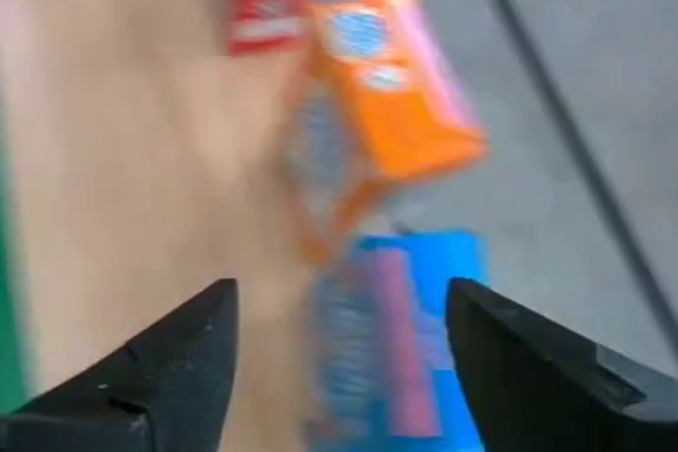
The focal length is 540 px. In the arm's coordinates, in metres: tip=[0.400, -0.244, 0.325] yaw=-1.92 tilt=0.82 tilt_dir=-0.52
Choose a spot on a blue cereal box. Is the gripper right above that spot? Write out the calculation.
Blue cereal box: at (379, 290)
Spot straight below the gripper: (265, 403)
Offset right in the image ≈ 0.022 m
Offset up in the image ≈ 0.022 m
Image right, in the arm's axes = (cos(yaw), sin(yaw)) = (cos(-1.92), sin(-1.92)) = (-0.342, -0.940)
Image up, in the arm's axes = (-sin(yaw), cos(yaw)) = (0.940, -0.342)
Move = offset right × image right + offset up × image up = 0.022 × (-0.342, -0.940) + 0.022 × (0.940, -0.342) = (0.013, -0.028) m
Goal = tip + move = (0.400, -0.244) + (0.013, -0.028) = (0.413, -0.272) m
Distance to move = √(0.013² + (-0.028)²) = 0.031 m
Lined up (within 0.02 m)? 0.031 ≥ 0.02, so no
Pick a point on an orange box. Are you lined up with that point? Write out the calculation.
Orange box: at (382, 128)
Spot straight below the gripper: (265, 403)
Offset right in the image ≈ 0.024 m
Offset up in the image ≈ 0.077 m
Image right, in the arm's axes = (cos(yaw), sin(yaw)) = (cos(-1.92), sin(-1.92)) = (-0.342, -0.940)
Image up, in the arm's axes = (-sin(yaw), cos(yaw)) = (0.940, -0.342)
Move = offset right × image right + offset up × image up = 0.024 × (-0.342, -0.940) + 0.077 × (0.940, -0.342) = (0.064, -0.049) m
Goal = tip + move = (0.400, -0.244) + (0.064, -0.049) = (0.464, -0.293) m
Distance to move = √(0.064² + (-0.049)²) = 0.081 m
Lined up (within 0.02 m)? 0.081 ≥ 0.02, so no
